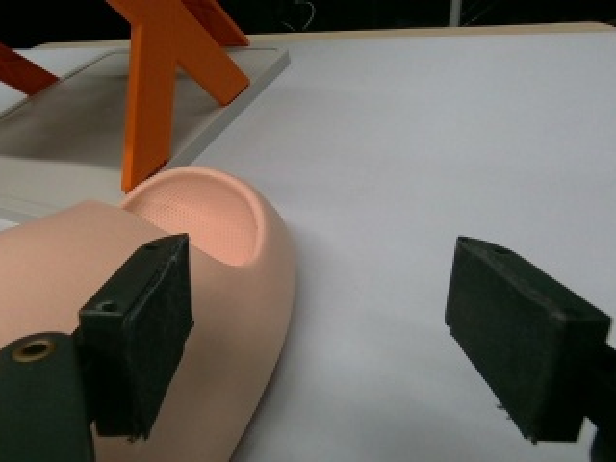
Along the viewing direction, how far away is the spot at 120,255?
Approximately 4.5 inches.
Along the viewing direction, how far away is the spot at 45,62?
Approximately 20.4 inches.
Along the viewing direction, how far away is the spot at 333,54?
Approximately 15.0 inches.
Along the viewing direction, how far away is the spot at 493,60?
Approximately 12.8 inches.
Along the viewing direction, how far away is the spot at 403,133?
Approximately 10.6 inches.
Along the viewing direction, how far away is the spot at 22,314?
Approximately 3.8 inches.
